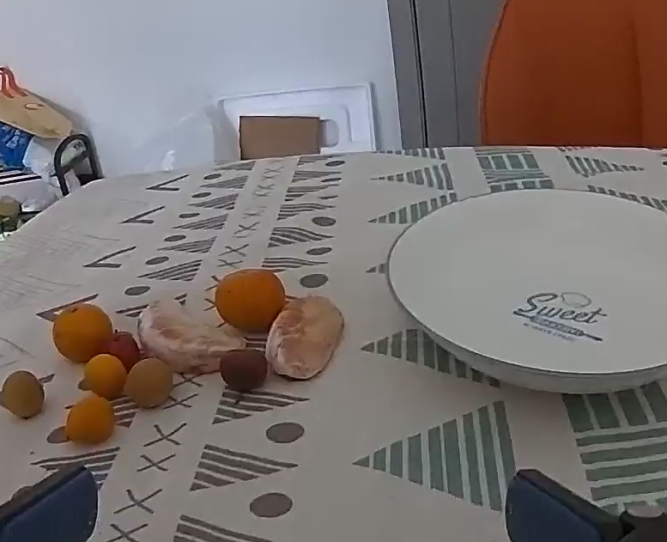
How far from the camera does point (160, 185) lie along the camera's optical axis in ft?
2.111

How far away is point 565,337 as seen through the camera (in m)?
0.333

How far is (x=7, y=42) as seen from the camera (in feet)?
5.952

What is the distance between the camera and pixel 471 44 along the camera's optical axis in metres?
1.664

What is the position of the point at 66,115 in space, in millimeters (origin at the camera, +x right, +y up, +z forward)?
(-860, 519, 1922)

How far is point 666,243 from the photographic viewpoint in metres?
0.365

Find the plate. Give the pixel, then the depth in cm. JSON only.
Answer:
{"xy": [564, 285], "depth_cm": 37.9}

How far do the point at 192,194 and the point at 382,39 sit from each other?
1.266 metres

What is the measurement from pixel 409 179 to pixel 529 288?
20.8 cm

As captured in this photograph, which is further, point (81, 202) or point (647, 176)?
point (81, 202)

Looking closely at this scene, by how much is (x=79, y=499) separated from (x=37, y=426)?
0.244 metres

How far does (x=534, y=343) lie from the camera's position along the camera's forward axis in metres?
0.332

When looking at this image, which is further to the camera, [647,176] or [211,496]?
[647,176]

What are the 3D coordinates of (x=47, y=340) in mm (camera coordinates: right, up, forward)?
(-192, -45, 399)

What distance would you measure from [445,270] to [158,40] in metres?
1.660

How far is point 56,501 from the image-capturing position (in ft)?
0.344

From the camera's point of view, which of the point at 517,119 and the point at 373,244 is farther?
the point at 517,119

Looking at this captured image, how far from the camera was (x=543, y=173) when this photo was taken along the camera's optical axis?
0.545 meters
